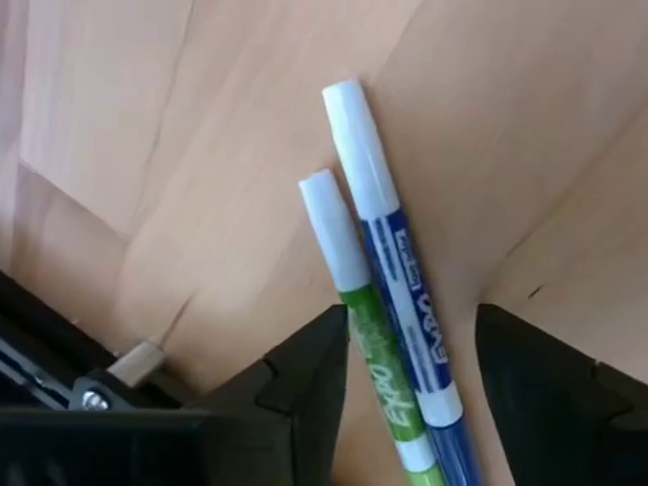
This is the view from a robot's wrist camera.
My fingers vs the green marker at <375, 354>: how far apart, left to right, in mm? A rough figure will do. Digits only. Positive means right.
-6

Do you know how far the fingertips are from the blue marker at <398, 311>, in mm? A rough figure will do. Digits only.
3

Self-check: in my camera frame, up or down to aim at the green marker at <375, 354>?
down

